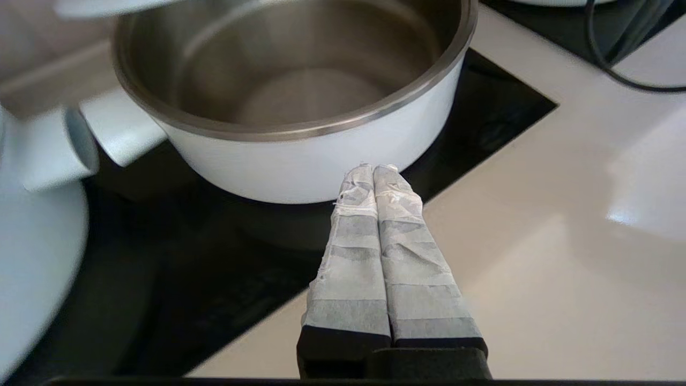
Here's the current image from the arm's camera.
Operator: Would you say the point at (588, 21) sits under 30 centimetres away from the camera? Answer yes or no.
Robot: No
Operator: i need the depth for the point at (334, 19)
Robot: Approximately 43.7 centimetres
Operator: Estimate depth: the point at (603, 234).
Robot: Approximately 29.8 centimetres
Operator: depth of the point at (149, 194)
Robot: Approximately 34.3 centimetres
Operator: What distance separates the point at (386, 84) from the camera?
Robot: Approximately 38.9 centimetres
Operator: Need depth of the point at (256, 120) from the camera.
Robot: Approximately 37.6 centimetres
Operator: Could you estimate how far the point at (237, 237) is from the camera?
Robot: Approximately 31.6 centimetres
